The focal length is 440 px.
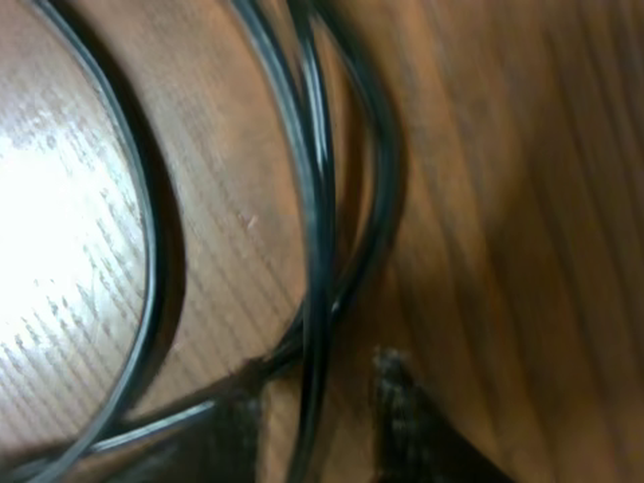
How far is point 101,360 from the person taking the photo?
10.7 centimetres

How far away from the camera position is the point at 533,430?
12.1 centimetres

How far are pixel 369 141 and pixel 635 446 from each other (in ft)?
0.376

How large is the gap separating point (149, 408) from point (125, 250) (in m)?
0.042

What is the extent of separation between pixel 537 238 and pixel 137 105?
100 mm

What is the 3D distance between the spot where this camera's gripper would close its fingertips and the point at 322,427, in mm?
26

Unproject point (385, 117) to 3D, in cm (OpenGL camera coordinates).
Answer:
(1.4, 2.8, -10.0)

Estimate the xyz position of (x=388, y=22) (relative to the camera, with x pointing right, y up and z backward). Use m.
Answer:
(0.015, 0.048, -0.096)

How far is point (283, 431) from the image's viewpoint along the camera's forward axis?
11.5 cm

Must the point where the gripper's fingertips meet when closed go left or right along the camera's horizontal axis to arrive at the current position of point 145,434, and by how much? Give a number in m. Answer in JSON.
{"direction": "left", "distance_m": 0.043}

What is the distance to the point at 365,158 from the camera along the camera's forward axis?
0.333ft

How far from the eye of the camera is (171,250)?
102mm

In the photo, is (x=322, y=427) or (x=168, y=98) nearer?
(x=168, y=98)

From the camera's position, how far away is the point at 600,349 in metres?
0.117

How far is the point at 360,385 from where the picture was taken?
0.114m

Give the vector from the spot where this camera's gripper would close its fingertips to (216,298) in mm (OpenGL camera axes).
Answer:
(-23, 20, -11)

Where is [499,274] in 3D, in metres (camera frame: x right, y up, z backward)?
(0.045, -0.008, -0.110)

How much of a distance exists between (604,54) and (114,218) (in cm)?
11.9

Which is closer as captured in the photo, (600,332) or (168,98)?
(168,98)

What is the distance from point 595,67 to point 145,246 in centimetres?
11.2

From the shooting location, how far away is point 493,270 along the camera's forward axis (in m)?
0.110

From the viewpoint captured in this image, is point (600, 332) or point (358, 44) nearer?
point (358, 44)

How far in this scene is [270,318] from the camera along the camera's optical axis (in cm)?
10.8

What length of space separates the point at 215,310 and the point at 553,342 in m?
0.088

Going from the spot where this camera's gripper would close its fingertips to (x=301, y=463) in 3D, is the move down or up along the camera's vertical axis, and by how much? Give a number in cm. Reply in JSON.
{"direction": "down", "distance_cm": 2.5}
